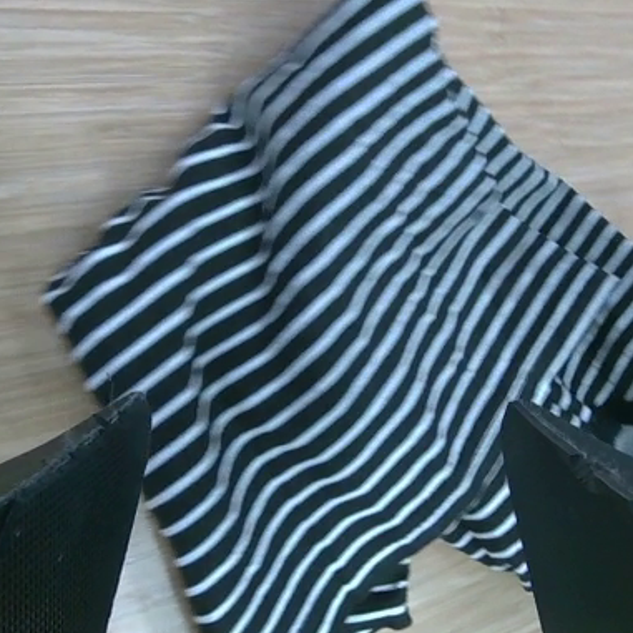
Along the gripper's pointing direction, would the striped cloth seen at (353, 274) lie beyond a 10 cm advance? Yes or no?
no

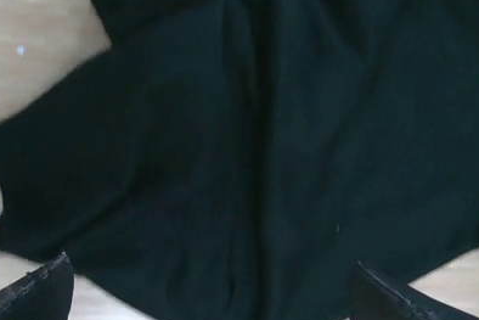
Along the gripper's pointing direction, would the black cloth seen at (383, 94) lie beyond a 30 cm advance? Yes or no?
no

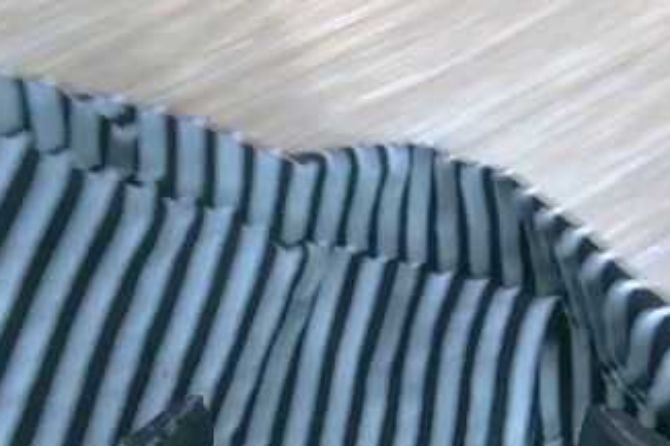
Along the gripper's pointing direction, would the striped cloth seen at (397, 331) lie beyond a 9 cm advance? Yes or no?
no

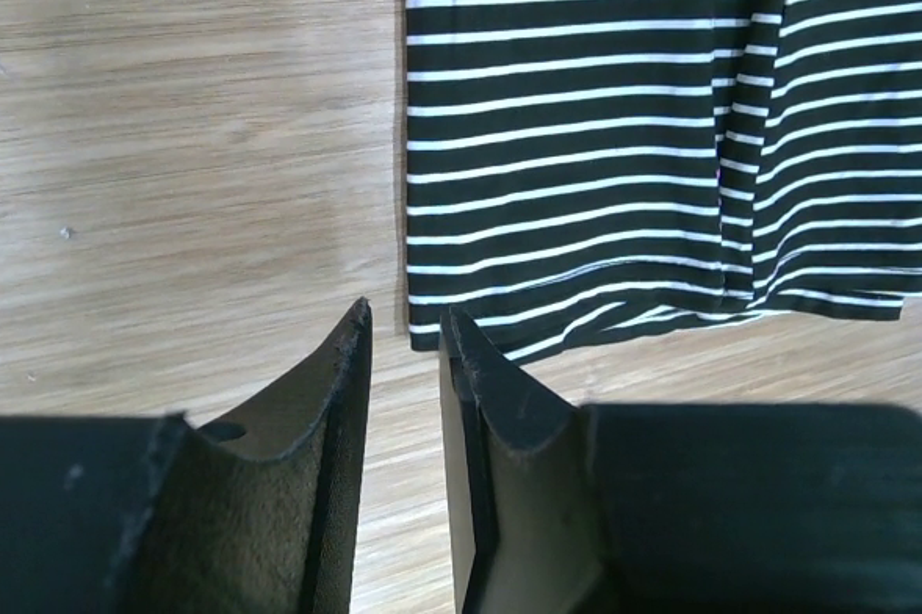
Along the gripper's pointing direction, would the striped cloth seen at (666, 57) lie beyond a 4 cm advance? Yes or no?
yes

